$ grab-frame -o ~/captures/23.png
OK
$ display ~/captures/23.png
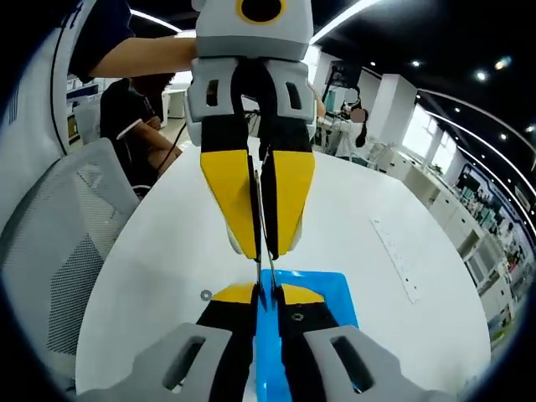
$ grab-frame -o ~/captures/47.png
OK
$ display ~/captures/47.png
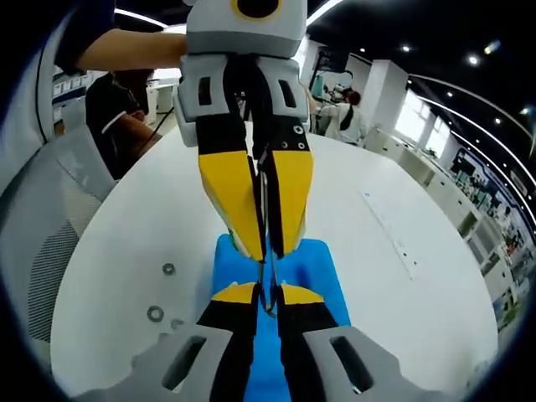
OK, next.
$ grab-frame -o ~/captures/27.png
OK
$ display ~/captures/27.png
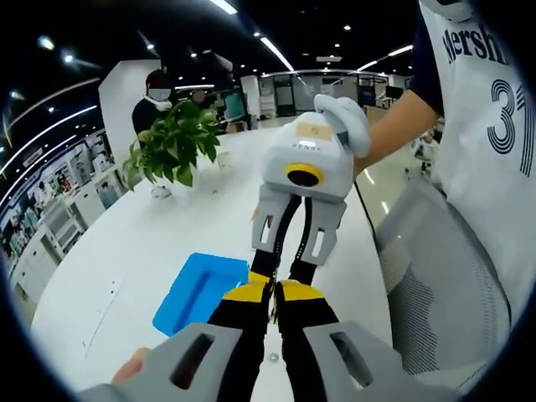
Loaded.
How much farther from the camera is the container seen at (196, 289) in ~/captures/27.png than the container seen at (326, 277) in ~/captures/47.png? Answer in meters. 0.114
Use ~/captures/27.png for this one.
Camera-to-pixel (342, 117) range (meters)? 0.116
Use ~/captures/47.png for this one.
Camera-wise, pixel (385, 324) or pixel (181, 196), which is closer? pixel (385, 324)
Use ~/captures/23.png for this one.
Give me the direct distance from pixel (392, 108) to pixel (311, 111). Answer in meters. 4.365
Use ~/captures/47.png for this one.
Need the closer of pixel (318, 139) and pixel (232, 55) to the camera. pixel (232, 55)
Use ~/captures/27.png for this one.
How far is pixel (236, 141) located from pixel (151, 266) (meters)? 1.181
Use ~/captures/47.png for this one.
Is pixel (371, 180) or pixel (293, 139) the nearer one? pixel (293, 139)
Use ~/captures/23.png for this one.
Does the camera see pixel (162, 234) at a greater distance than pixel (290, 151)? Yes.
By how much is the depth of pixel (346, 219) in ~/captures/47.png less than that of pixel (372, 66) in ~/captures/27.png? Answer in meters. 3.691
